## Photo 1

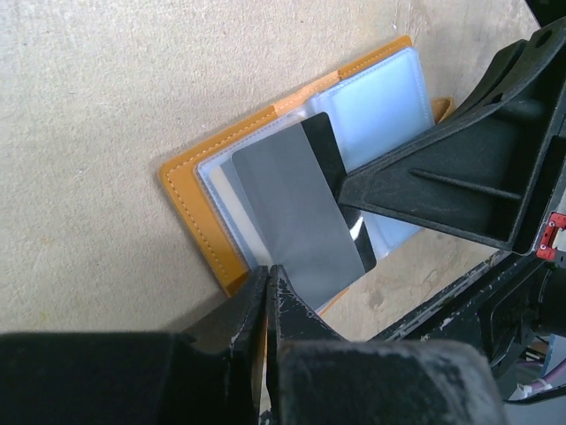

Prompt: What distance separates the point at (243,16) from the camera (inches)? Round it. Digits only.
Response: 6

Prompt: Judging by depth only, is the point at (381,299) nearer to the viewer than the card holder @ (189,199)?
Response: No

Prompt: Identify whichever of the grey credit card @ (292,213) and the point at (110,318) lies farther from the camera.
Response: grey credit card @ (292,213)

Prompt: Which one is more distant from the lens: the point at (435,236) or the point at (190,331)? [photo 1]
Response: point at (435,236)

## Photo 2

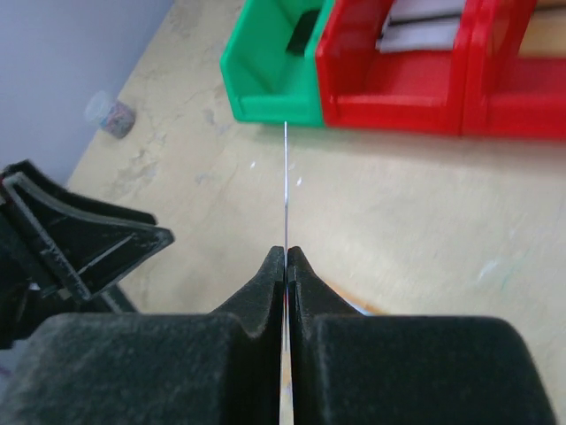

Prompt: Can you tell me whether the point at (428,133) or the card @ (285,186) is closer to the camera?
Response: point at (428,133)

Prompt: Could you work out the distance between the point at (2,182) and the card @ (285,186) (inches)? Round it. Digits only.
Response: 9

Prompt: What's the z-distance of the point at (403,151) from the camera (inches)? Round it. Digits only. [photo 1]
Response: 6

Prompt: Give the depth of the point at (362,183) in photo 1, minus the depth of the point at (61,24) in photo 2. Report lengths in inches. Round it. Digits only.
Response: -16

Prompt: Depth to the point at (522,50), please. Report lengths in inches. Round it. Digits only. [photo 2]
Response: 11

